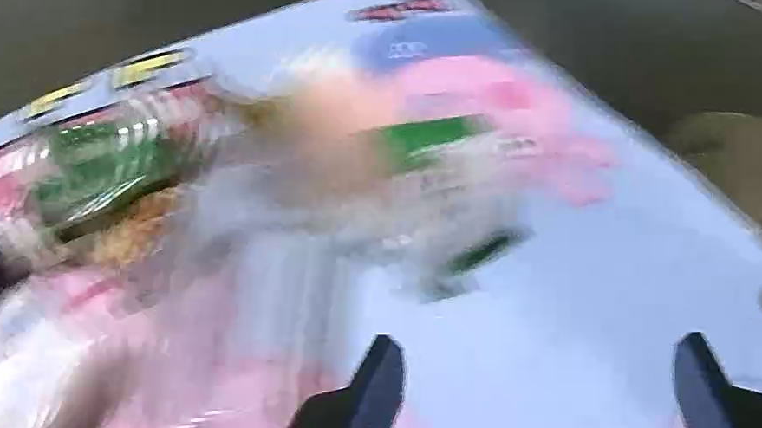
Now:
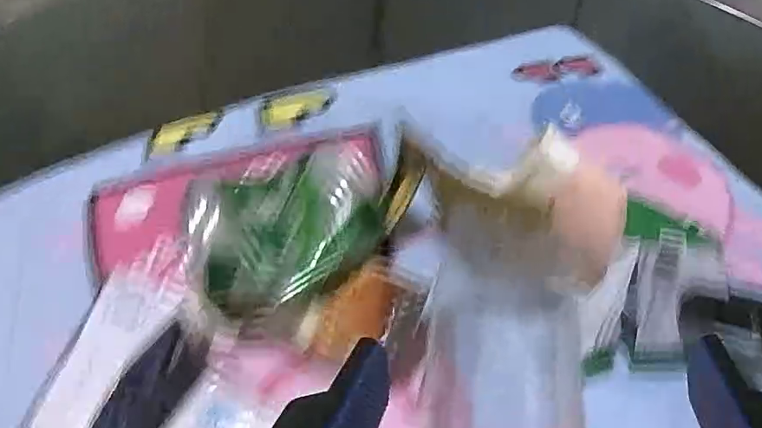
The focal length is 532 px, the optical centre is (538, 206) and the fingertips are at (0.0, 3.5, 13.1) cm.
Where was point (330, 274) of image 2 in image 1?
[128, 198]
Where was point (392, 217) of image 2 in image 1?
[194, 147]
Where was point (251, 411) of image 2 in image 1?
[52, 320]
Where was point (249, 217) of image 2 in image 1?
[70, 157]
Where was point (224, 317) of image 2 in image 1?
[47, 245]
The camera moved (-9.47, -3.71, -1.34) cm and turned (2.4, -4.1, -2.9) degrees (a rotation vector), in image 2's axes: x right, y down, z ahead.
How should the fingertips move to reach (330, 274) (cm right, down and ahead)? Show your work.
Same point in image 1: (128, 198)
Lens distortion: too large to triangulate
Depth ≈ 23.3 cm
Right of the camera ≈ -9.7 cm
Down from the camera ≈ 3.2 cm
Offset = (right, down, depth) − fingertips = (-9.7, 3.2, 23.3) − (0.0, 3.5, 13.1) = (-9.7, -0.3, 10.2) cm
Between the fingers? no
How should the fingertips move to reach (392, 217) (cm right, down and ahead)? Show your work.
Same point in image 1: (194, 147)
Lens distortion: too large to triangulate
Depth ≈ 26.1 cm
Right of the camera ≈ -7.4 cm
Down from the camera ≈ 0.6 cm
Offset = (right, down, depth) − fingertips = (-7.4, 0.6, 26.1) − (0.0, 3.5, 13.1) = (-7.4, -2.9, 13.0) cm
Between the fingers? no
